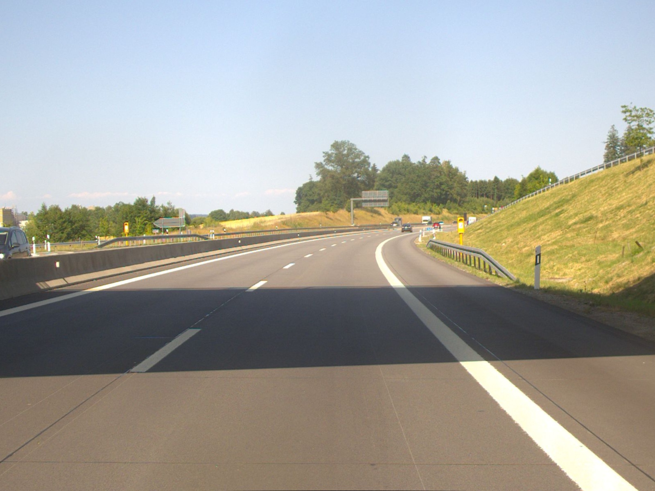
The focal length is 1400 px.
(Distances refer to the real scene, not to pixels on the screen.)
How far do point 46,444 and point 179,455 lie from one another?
97 centimetres

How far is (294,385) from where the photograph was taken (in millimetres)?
13441

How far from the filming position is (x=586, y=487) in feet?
27.1

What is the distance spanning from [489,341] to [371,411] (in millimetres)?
7398

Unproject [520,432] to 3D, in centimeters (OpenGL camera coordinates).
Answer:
(144, -139, -1047)

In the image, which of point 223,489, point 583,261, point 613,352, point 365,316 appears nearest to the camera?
point 223,489

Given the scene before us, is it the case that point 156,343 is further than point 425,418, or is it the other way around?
point 156,343

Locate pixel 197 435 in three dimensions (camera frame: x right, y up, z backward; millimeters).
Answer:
(-944, -1377, -10241)

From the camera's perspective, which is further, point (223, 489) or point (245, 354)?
point (245, 354)

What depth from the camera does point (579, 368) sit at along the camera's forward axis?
1521 centimetres

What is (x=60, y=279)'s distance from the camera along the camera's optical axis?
108 feet

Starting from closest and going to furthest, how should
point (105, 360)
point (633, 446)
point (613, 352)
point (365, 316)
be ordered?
point (633, 446) < point (105, 360) < point (613, 352) < point (365, 316)

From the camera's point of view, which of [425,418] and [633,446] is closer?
[633,446]

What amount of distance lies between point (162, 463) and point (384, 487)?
1.57m

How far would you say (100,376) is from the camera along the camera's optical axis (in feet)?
46.8

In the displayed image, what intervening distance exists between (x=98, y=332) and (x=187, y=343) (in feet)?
6.98

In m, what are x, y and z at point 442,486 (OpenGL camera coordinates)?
(0.68, -1.41, -8.28)

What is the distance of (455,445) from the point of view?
32.2ft

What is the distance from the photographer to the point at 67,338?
18.8 m

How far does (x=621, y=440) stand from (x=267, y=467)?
2.80 meters

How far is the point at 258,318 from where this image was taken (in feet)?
75.8

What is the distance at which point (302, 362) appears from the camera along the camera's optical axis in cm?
1563

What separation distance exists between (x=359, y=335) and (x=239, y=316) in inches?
168
